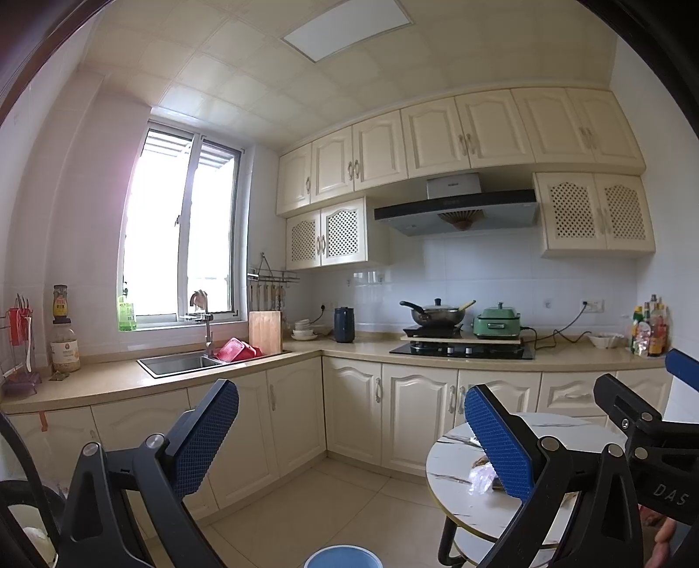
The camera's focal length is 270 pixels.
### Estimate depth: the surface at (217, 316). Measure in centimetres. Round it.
179 centimetres.

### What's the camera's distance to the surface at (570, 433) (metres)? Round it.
0.52 metres.

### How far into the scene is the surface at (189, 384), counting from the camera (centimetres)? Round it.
103 centimetres.

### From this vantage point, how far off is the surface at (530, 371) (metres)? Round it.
1.09 metres.

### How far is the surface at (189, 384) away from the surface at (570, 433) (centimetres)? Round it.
143 centimetres.

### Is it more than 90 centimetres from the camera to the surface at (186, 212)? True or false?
True.

